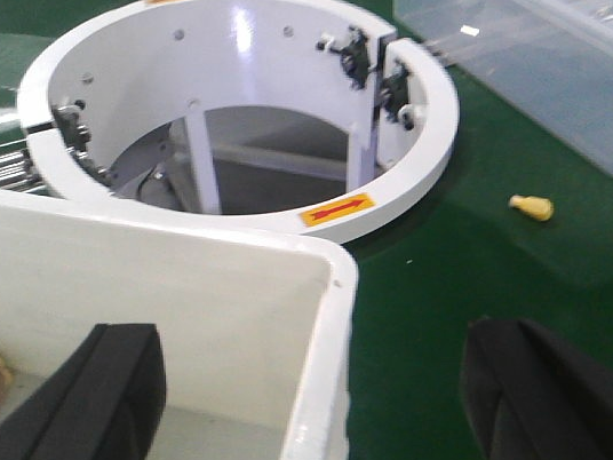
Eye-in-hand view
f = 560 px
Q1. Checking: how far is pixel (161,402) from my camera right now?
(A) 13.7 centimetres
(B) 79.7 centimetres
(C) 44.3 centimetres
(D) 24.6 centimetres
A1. A

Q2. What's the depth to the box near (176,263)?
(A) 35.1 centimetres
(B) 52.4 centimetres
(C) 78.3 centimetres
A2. A

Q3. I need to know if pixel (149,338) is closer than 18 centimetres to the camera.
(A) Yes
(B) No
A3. A

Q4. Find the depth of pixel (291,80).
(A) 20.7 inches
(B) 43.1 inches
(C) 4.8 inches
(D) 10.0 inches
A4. B

